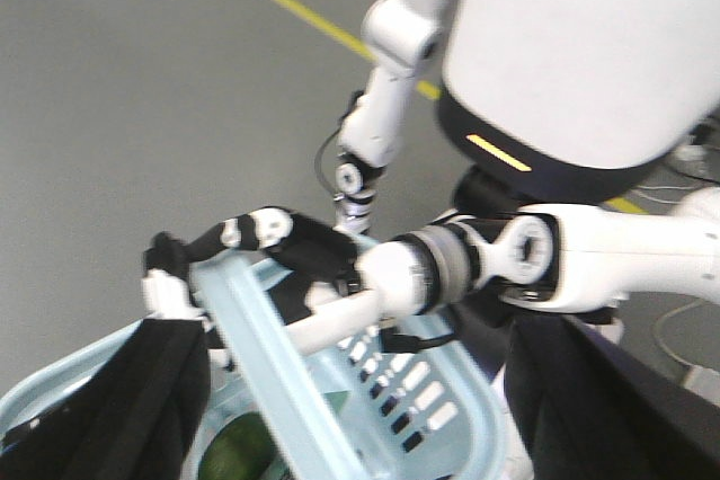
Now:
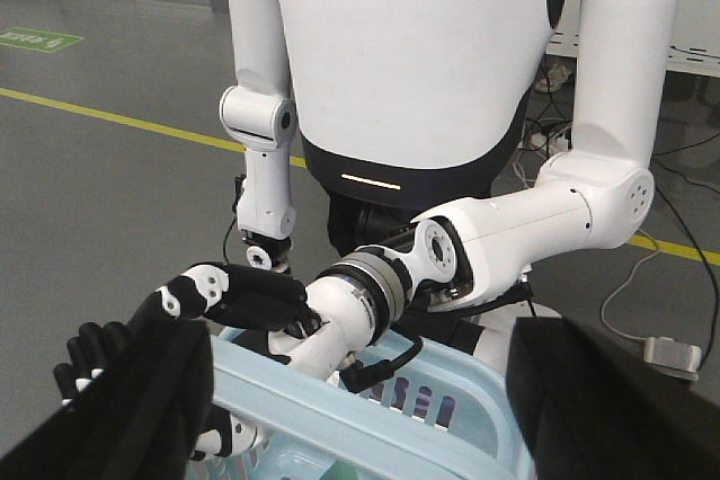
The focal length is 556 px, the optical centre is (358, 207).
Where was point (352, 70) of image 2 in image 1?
[530, 33]
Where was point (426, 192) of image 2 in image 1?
[550, 183]
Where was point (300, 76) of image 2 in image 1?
[468, 17]
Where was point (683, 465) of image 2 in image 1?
on the gripper
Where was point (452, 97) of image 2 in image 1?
[629, 99]
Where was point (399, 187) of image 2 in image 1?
[524, 169]
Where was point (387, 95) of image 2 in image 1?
[557, 72]
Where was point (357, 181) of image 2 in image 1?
[481, 148]
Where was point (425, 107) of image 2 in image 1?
[594, 100]
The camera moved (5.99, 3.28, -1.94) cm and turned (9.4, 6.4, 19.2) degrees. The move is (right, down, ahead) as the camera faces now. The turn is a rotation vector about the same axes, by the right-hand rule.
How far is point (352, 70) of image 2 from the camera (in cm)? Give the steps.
Same point in image 1: (530, 33)
Lens distortion: small
Corrected for the turn = (530, 33) rotated by (-9.4, -6.4, -19.2) degrees = (412, 97)
Shift in x = 412 - 352 = 60 px
Pixels from centre = 412 - 358 = 54 px
Depth = (focal length · move right - pixels from centre · move ahead) / shift = (556 · 5.99 - 54 · (-1.94)) / 60 = (3330.44 - (-104.76)) / 60 = 3435.2 / 60 = 57.3 cm
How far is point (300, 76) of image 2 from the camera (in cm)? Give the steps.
Same point in image 1: (468, 17)
Lens distortion: small
Corrected for the turn = (468, 17) rotated by (-9.4, -6.4, -19.2) degrees = (352, 100)
Shift in x = 352 - 300 = 52 px
Pixels from centre = 352 - 358 = -6 px
Depth = (focal length · move right - pixels from centre · move ahead) / shift = (556 · 5.99 - (-6) · (-1.94)) / 52 = (3330.44 - 11.64) / 52 = 3318.8 / 52 = 63.8 cm
